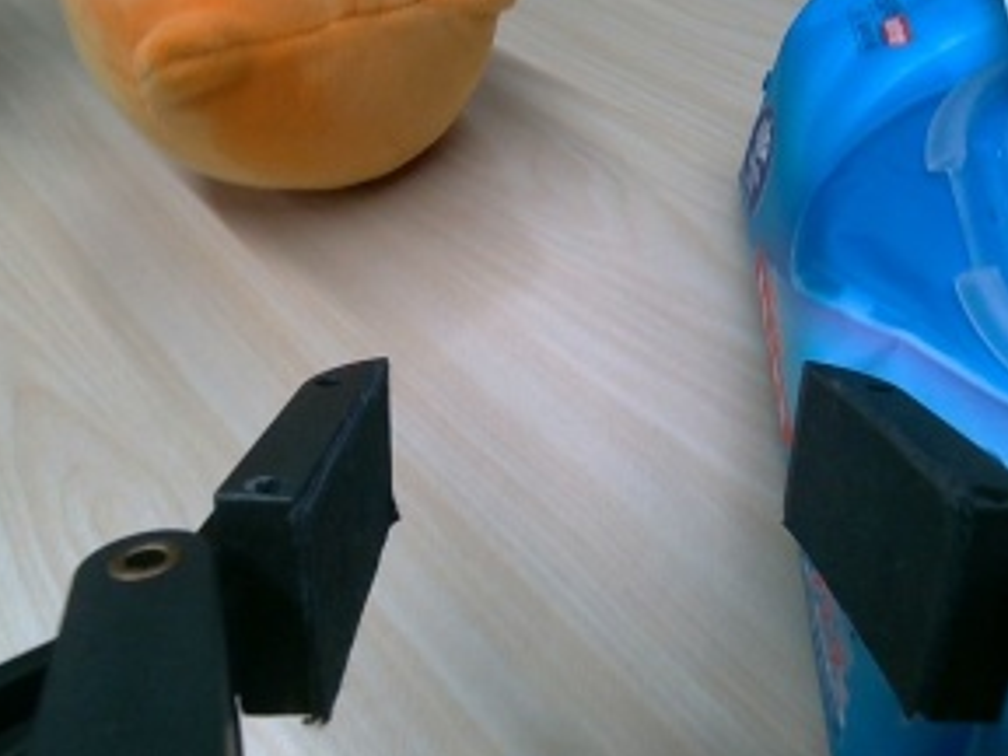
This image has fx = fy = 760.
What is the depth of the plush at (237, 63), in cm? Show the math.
Physical size ≈ 11.4 cm
Edge pixels: (85, 63), (484, 63)
Size in pixels = 484 - 85 = 399 px
Distance from the camera = focal length × physical size / size in pixels = 760 × 11.4 / 399 = 21.7 cm
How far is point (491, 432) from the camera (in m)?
0.198
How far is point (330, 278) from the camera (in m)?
0.239
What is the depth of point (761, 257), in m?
0.194
